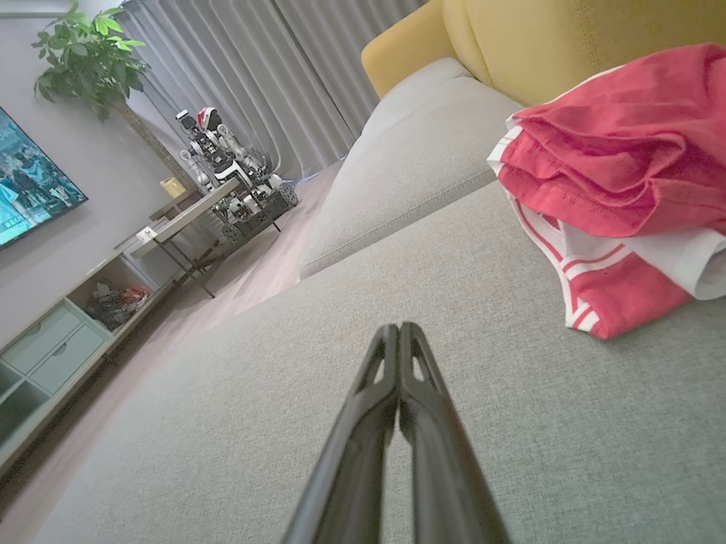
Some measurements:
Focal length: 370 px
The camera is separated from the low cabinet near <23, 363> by 1.81 m.
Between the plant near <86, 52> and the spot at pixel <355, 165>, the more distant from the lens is the plant near <86, 52>.
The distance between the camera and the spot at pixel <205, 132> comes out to 2.96 m.
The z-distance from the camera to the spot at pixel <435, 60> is 2.57 m.
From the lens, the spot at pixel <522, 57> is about 0.73 m away.
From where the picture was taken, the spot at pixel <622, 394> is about 0.17 m away.
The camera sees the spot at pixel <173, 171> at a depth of 3.41 m.
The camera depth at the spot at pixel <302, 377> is 0.34 m.
